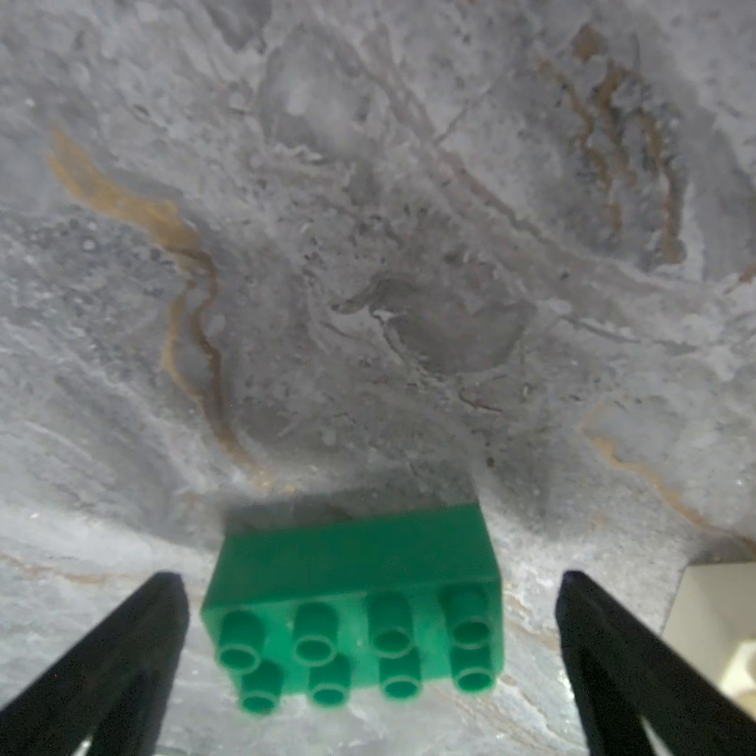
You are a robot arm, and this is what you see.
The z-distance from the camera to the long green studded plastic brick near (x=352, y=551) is 0.097 metres.
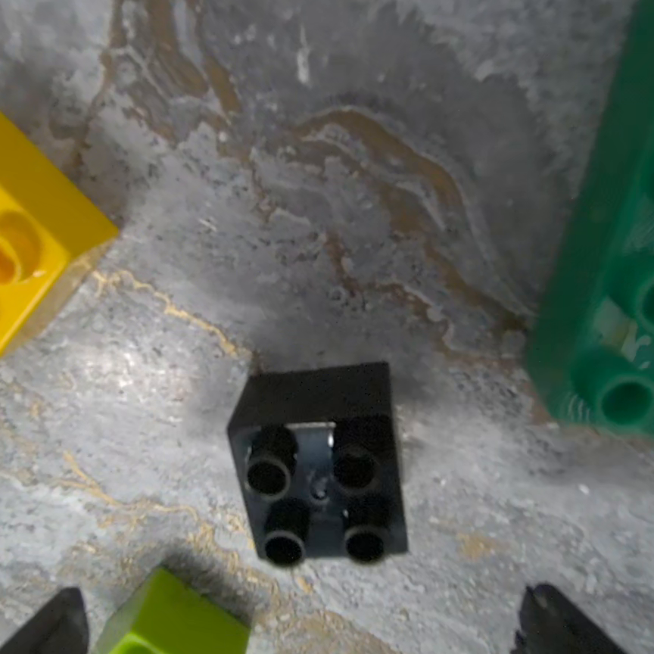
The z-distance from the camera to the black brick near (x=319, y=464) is 0.096 metres.
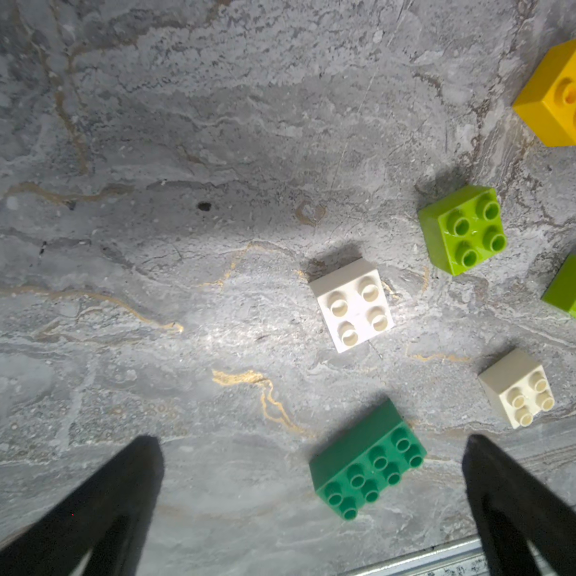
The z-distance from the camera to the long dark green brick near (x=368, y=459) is 0.188 metres.
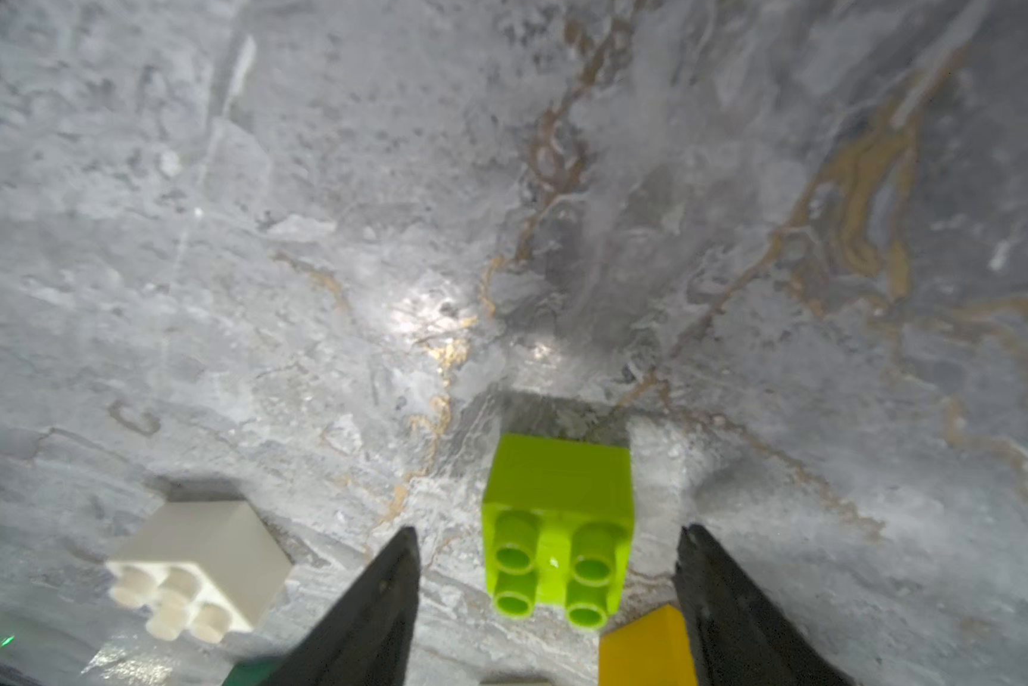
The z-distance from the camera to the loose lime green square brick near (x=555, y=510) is 0.080 metres.
